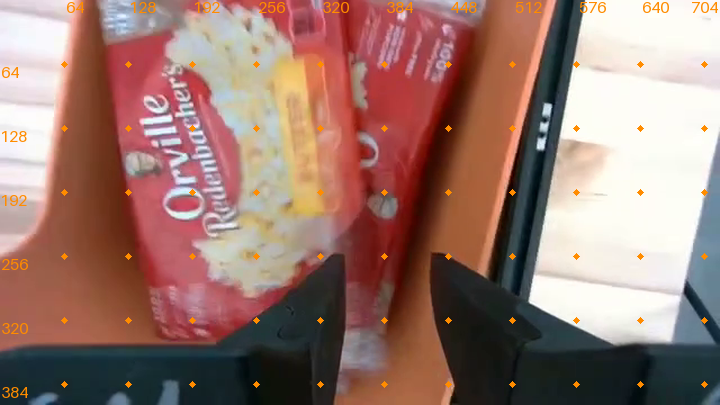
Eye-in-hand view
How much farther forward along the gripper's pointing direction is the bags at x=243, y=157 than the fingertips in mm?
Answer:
51 millimetres
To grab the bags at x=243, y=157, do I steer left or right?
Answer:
Left
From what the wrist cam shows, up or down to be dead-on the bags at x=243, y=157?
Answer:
Up
